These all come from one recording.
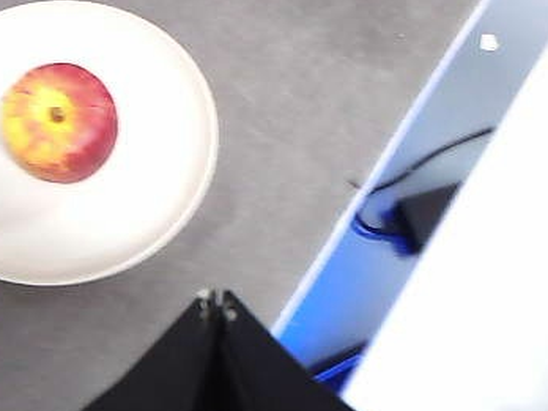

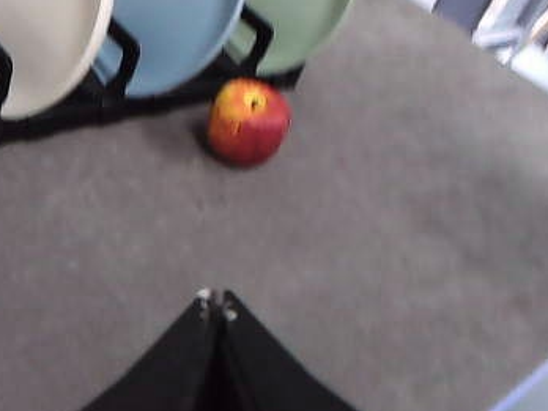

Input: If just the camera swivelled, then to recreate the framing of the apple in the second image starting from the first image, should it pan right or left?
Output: left
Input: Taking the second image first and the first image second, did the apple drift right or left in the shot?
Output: left
